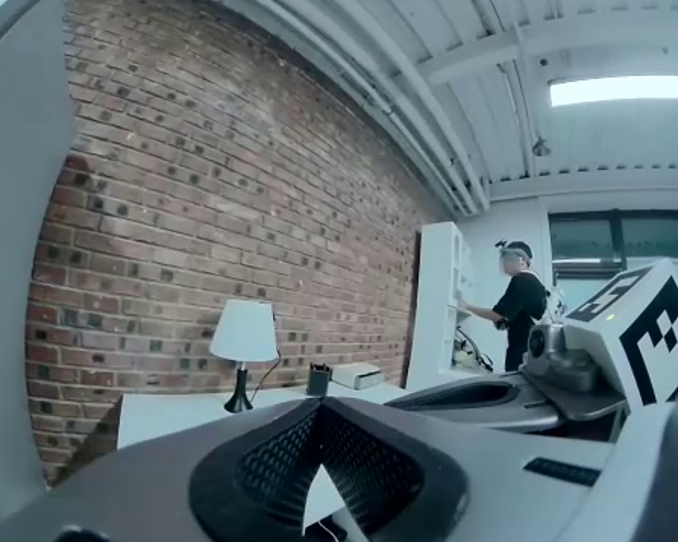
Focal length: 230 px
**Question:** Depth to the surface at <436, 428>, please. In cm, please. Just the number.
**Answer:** 7.4

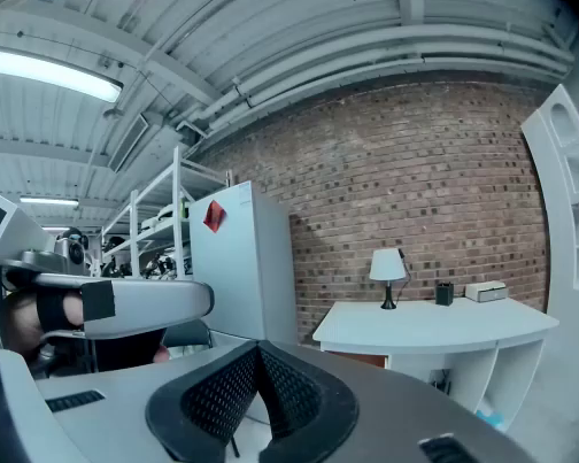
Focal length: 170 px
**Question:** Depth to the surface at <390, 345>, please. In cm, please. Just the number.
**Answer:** 59.5

